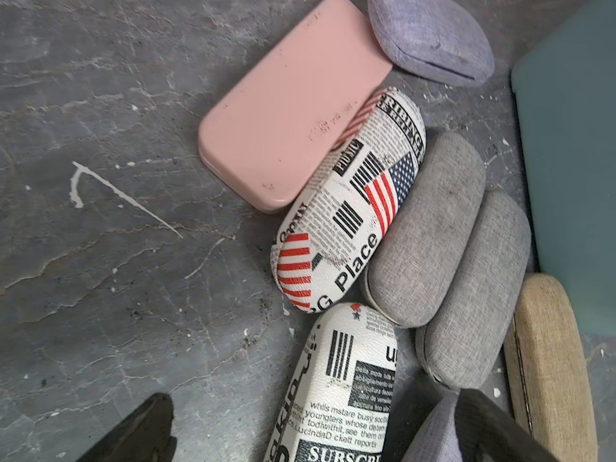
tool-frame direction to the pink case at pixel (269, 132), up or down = up
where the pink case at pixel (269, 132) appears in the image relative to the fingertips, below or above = above
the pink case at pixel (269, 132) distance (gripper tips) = 0.153 meters
